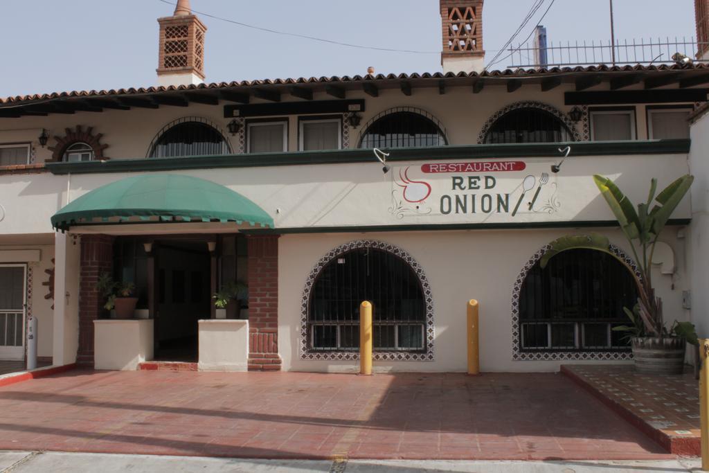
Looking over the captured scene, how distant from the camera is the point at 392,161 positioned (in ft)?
38.7

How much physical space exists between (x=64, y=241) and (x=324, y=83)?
246 inches

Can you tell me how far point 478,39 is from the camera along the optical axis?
1446 centimetres

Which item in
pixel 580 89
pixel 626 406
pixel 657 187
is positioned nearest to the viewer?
pixel 626 406

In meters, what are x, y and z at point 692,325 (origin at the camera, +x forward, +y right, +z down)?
(9.97, 5.45, 1.44)

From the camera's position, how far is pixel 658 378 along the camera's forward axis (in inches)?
385

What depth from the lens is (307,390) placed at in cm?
1027

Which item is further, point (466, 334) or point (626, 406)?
point (466, 334)

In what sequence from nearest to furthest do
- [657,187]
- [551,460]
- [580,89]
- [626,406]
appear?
[551,460] → [626,406] → [657,187] → [580,89]

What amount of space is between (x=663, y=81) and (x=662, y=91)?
0.64 metres

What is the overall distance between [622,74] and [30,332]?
42.6 feet

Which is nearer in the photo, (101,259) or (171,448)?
(171,448)

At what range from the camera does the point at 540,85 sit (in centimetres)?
1348

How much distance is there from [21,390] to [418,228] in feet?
25.0

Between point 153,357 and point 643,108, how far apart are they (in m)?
11.9

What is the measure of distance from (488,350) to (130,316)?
734 centimetres

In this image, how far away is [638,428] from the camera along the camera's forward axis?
7293 mm

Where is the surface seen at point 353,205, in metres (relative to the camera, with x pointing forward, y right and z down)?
(11.84, -0.02, -0.60)

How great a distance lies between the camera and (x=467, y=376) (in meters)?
11.2

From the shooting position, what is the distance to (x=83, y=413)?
8891mm

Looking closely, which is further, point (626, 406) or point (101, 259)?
point (101, 259)

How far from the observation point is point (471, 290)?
38.3 ft

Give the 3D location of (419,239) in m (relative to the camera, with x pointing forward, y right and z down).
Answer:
(11.90, 1.26, 0.07)
